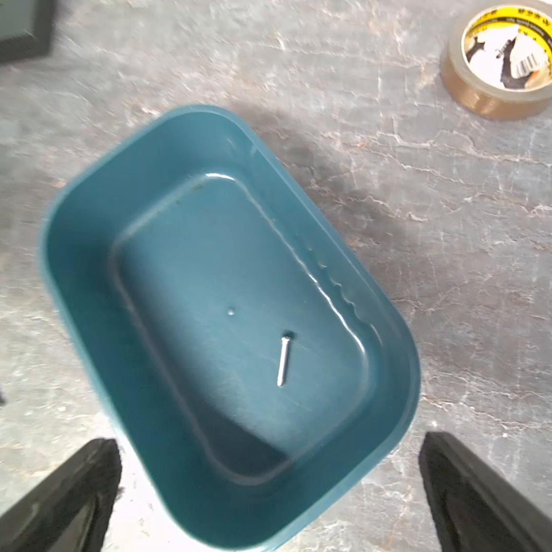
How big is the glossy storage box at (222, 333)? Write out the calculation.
Physical size ~ 25.2 cm
Opposite edges: (95, 165), (344, 492)
Size in pixels = sqrt((344 - 95)**2 + (492 - 165)**2) = 411 px
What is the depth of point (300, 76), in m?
0.310
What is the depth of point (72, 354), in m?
0.270
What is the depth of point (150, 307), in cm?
26.7
